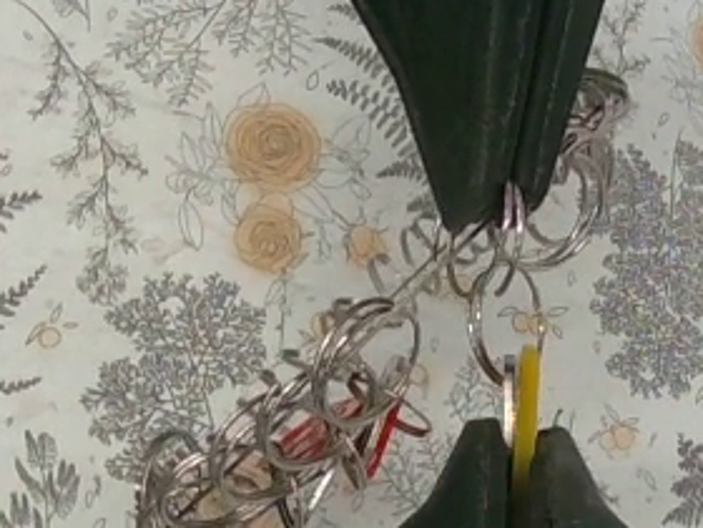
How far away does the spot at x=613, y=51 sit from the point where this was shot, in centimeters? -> 47.2 centimeters
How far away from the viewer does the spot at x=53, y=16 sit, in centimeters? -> 42.8 centimeters
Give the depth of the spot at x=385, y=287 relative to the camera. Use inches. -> 16.3 inches
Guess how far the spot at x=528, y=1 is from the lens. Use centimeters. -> 13.9 centimeters
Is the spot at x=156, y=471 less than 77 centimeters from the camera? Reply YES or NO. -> YES
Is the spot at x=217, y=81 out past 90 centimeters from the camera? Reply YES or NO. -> NO
